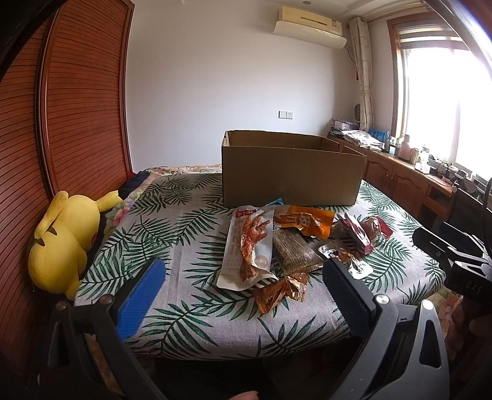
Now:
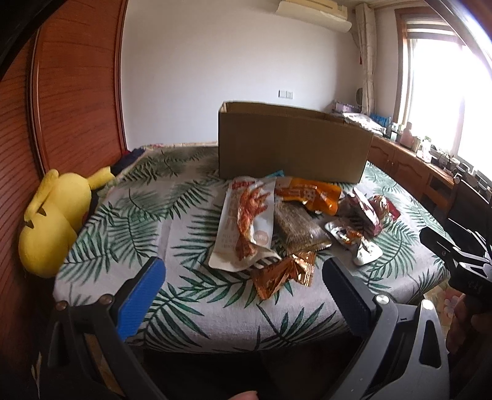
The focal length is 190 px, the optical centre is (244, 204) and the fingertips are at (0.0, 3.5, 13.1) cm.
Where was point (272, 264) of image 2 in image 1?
[270, 284]
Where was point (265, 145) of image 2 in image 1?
[265, 175]
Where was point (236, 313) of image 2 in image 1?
[240, 325]
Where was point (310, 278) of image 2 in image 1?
[302, 295]
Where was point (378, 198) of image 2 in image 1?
[370, 219]
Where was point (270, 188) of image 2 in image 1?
[269, 216]
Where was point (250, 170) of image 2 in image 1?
[252, 199]
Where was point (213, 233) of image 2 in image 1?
[220, 258]
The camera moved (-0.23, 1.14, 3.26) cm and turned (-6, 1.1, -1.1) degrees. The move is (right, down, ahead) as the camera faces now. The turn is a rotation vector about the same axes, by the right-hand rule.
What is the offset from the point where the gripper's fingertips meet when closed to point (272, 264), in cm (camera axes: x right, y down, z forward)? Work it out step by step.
Same point in image 1: (270, 284)
Lens distortion: small
With the camera's turn undone = (270, 284) rotated by (6, -1.1, 1.1) degrees = (264, 262)
Shift in x = 264 - 272 = -8 px, too small to triangulate
Depth by eye ≈ 16.7 cm
Right of the camera ≈ 2.6 cm
Down from the camera ≈ 5.5 cm
Offset = (right, down, depth) - fingertips = (2.6, 5.5, 16.7) - (0.0, 3.5, 13.1) = (2.6, 2.0, 3.6) cm
Between the fingers? no
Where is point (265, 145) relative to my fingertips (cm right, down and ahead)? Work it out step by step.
Same point in image 1: (265, 175)
Lens distortion: too large to triangulate
Depth by eye ≈ 30.1 cm
Right of the camera ≈ 3.5 cm
Down from the camera ≈ -9.8 cm
Offset = (right, down, depth) - fingertips = (3.5, -9.8, 30.1) - (0.0, 3.5, 13.1) = (3.5, -13.3, 17.0) cm
Between the fingers? no
